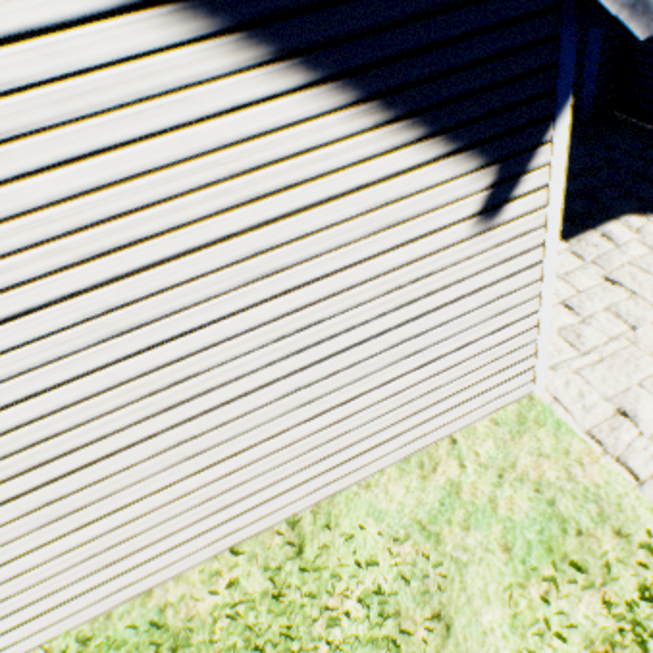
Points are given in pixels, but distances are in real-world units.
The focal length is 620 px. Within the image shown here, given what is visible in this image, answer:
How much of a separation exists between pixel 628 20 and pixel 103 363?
3.43m

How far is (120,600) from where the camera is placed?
15.9ft

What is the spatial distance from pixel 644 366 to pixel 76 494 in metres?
4.98

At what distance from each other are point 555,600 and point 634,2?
3.80m

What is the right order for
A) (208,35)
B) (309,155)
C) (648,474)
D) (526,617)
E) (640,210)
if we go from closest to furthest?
(208,35) < (309,155) < (526,617) < (648,474) < (640,210)

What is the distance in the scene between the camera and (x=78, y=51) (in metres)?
2.73

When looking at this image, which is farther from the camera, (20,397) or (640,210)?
(640,210)

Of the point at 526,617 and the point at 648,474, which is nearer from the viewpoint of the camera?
the point at 526,617

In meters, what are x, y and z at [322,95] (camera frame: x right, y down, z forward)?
(-0.01, -1.22, 3.28)

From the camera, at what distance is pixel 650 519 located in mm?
4577

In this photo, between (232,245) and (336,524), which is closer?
(232,245)

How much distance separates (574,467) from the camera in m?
5.04

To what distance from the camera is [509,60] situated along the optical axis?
3631 millimetres

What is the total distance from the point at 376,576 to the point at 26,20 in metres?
4.09

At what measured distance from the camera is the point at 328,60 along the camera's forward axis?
10.5ft

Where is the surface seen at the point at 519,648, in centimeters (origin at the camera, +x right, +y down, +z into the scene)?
(132, 219, 408)

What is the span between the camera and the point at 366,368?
4.57 m

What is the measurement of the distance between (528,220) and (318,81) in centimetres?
200

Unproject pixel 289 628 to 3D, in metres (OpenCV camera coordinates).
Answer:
(-0.25, 2.20, 4.46)

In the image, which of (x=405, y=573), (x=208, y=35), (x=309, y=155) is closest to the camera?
(x=208, y=35)

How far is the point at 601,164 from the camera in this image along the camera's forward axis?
862cm

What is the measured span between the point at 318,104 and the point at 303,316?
135cm

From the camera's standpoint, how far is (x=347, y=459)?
507 centimetres
